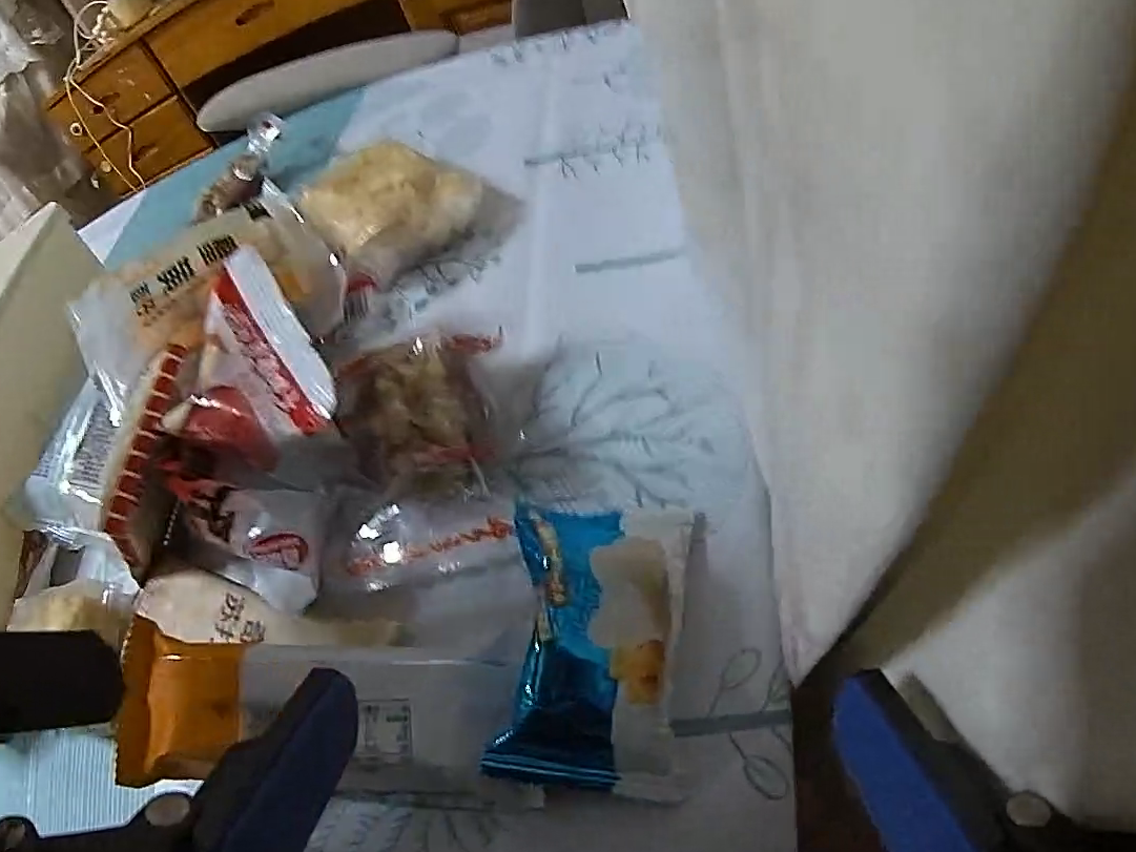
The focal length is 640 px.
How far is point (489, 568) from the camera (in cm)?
19.7
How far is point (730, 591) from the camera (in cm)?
17.8
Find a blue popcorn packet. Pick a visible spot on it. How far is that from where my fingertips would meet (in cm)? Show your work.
Where the fingertips would meet: at (602, 673), depth ~ 12.9 cm
Blue popcorn packet: at (591, 708), depth ~ 15.2 cm
Forward = object depth - fingertip depth = 15.2 - 12.9 = 2.3 cm
Right of the fingertips ~ -0.3 cm
Down from the fingertips ~ 1.6 cm
Straight-line distance = sqrt(forward**2 + right**2 + down**2) = sqrt(2.3**2 + (-0.3)**2 + 1.6**2) = 2.8 cm
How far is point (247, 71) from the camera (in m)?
0.868
